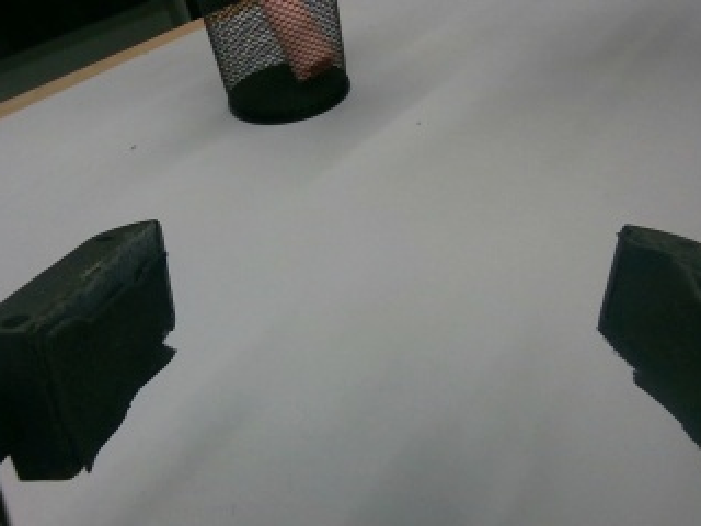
Is the spot at pixel <599, 218> less than 5.3 inches from the camera?
No
Is the spot at pixel <303, 316> less than 20 inches from the camera?
Yes
Is the spot at pixel <38, 303> less than 3.4 inches from the camera?
Yes
Is the spot at pixel <579, 277> less than 3 inches from the camera?
No
Is the spot at pixel <474, 213> less than 20 inches from the camera?
Yes
Is the spot at pixel <242, 86> less than 20 inches from the camera?
Yes
